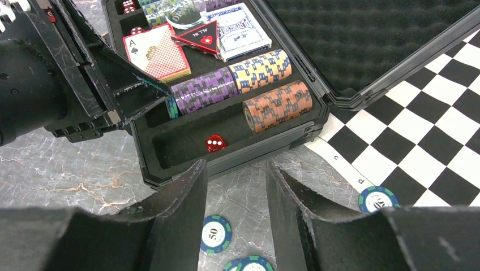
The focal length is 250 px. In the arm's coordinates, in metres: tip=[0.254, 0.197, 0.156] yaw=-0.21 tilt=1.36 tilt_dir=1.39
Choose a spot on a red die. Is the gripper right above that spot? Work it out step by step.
Red die: at (215, 144)
Where the gripper would land: (251, 208)
Error right in the picture ~ -0.032 m
Error up in the picture ~ 0.056 m
Picture right, in the arm's axes = (cos(yaw), sin(yaw)) = (cos(-0.21), sin(-0.21)) = (0.978, -0.208)
Picture up, in the arm's axes = (-sin(yaw), cos(yaw)) = (0.208, 0.978)
Move = error right * picture right + error up * picture up = -0.032 * (0.978, -0.208) + 0.056 * (0.208, 0.978) = (-0.020, 0.061) m
Target = tip + move = (0.254, 0.197) + (-0.020, 0.061) = (0.234, 0.258) m
Length of the move = sqrt((-0.020)**2 + 0.061**2) = 0.064 m
Lined up (within 0.02 m)? 0.064 >= 0.02, so no
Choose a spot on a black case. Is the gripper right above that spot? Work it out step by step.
Black case: at (168, 139)
Where the gripper would land: (251, 208)
Error right in the picture ~ -0.088 m
Error up in the picture ~ 0.067 m
Picture right, in the arm's axes = (cos(yaw), sin(yaw)) = (cos(-0.21), sin(-0.21)) = (0.978, -0.208)
Picture up, in the arm's axes = (-sin(yaw), cos(yaw)) = (0.208, 0.978)
Move = error right * picture right + error up * picture up = -0.088 * (0.978, -0.208) + 0.067 * (0.208, 0.978) = (-0.072, 0.084) m
Target = tip + move = (0.254, 0.197) + (-0.072, 0.084) = (0.182, 0.281) m
Length of the move = sqrt((-0.072)**2 + 0.084**2) = 0.111 m
Lined up (within 0.02 m)? 0.111 >= 0.02, so no
